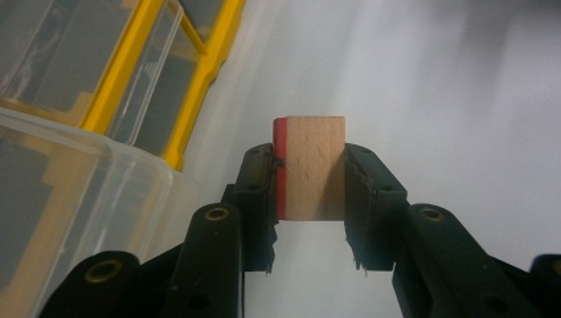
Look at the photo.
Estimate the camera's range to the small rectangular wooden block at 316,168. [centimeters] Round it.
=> 9 centimeters.
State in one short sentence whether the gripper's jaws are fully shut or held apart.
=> The jaws are held partly open by the object gripped between them.
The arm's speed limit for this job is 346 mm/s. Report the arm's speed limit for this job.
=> 346 mm/s
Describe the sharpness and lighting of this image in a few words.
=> Slightly soft and grainy, dim lighting
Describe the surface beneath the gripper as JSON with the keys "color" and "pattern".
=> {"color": "light grey-white", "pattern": "plain"}
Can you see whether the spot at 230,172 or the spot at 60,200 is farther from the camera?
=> The spot at 230,172.
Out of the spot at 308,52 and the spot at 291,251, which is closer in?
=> The spot at 291,251.
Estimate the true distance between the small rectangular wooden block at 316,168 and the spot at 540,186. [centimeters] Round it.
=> 27 centimeters.
